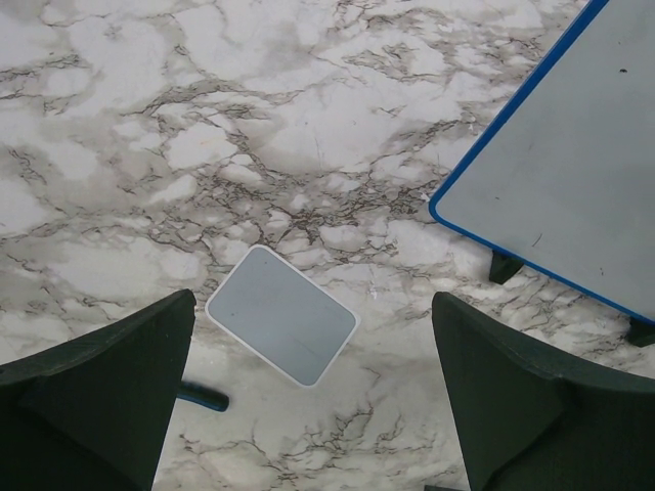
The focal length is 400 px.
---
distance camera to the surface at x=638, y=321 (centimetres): 35.0
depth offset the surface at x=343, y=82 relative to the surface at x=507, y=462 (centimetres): 28.4
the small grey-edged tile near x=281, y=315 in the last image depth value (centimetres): 30.4
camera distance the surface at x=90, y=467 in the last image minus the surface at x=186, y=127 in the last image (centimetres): -26.0
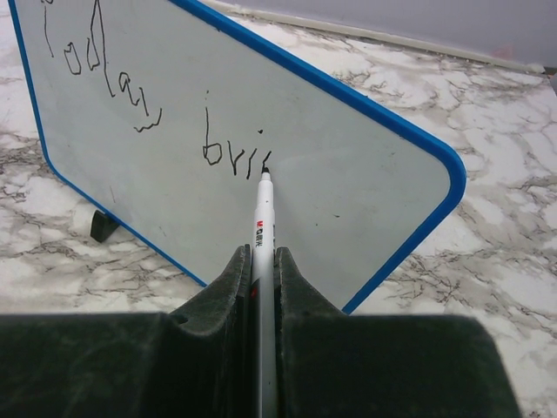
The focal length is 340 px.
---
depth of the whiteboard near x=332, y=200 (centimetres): 18.0
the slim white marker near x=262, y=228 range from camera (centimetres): 15.0
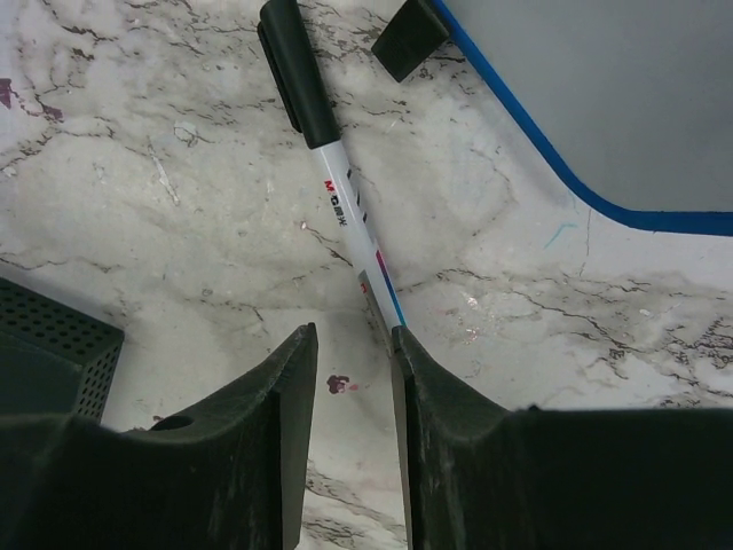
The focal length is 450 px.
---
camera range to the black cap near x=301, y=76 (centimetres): 12.9
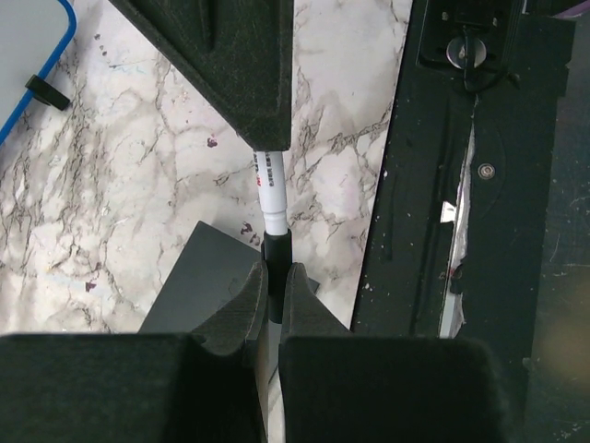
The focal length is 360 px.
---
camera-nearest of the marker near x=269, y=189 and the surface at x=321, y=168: marker near x=269, y=189
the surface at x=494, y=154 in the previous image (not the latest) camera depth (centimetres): 14.2
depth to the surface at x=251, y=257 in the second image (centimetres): 13.5
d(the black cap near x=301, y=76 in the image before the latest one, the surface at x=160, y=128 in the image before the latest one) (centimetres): 5.3
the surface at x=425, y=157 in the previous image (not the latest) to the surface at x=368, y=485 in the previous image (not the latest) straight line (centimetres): 13.8
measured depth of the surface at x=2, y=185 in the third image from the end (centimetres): 33.1
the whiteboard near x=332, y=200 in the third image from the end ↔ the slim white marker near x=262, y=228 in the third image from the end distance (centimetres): 4.7
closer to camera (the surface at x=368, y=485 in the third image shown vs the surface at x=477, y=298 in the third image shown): surface at x=477, y=298 in the third image shown
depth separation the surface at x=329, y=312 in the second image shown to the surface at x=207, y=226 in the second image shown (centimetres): 16.6
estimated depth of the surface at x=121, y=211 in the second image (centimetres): 29.8
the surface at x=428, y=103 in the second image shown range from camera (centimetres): 48.5
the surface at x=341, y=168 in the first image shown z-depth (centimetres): 35.5
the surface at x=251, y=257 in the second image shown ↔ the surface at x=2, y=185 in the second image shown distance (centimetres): 33.1
